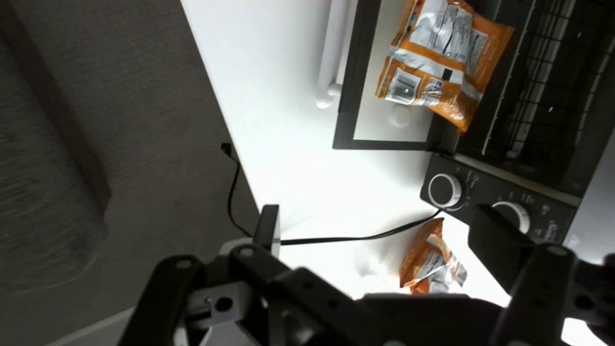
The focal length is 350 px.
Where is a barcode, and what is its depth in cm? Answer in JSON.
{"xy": [404, 82], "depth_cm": 37.2}
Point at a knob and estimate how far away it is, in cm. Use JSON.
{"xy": [445, 185], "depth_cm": 44.6}
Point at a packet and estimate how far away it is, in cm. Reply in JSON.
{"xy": [449, 43], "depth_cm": 37.2}
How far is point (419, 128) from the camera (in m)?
0.466
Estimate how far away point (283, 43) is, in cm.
38.6
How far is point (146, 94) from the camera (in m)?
1.055
